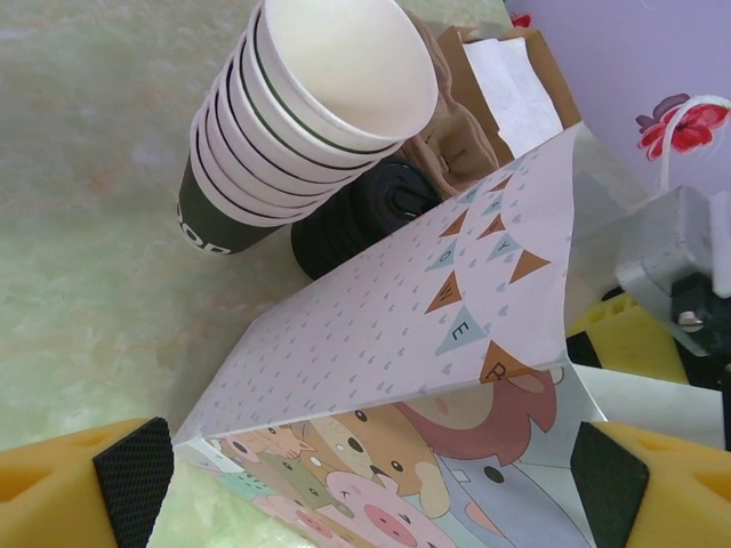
(1) whats the distance to the patterned paper gift bag near <402, 405> from the gripper fingers
[inches]
Solution: That's about 1.7 inches.
